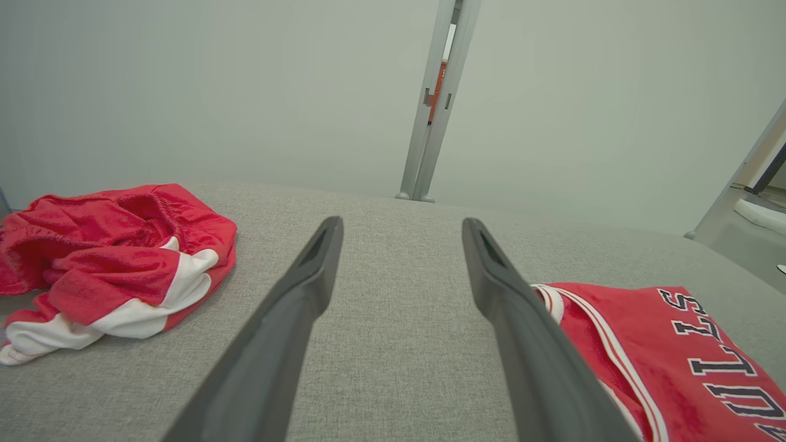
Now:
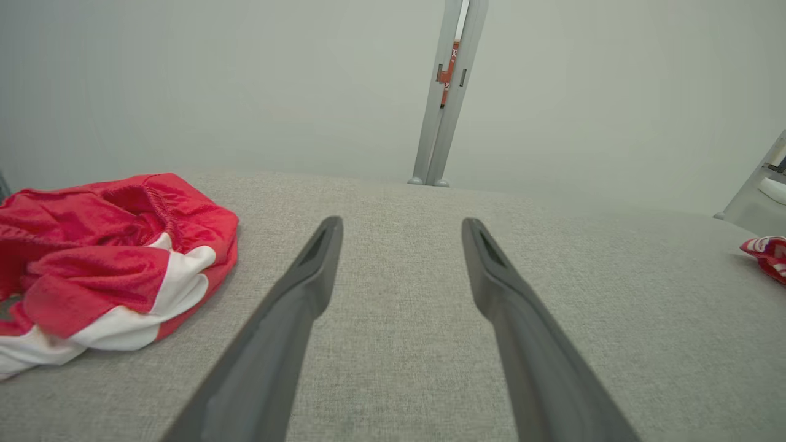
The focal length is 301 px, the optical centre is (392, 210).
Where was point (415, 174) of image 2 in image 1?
[402, 189]
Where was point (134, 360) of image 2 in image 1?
[143, 347]
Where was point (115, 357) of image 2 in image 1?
[127, 344]
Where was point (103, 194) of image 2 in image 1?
[118, 201]
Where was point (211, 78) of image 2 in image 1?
[211, 93]
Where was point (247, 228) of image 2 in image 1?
[243, 235]
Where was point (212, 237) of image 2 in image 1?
[214, 242]
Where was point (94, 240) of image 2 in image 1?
[111, 242]
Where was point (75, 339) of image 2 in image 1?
[95, 326]
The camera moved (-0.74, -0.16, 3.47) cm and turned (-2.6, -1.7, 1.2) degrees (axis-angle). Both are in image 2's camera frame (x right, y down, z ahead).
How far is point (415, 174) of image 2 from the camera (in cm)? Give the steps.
Match in image 1: (402, 189)
Lens distortion: small
Corrected for the turn = (402, 189) rotated by (2.6, 1.7, -1.2) degrees = (410, 175)
Disparity in x = 410 - 415 = -5 px, too small to triangulate
Depth by eye ≈ 74.8 cm
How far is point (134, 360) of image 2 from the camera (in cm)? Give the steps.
Match in image 1: (143, 347)
Lens distortion: too large to triangulate
Depth by eye ≈ 17.1 cm
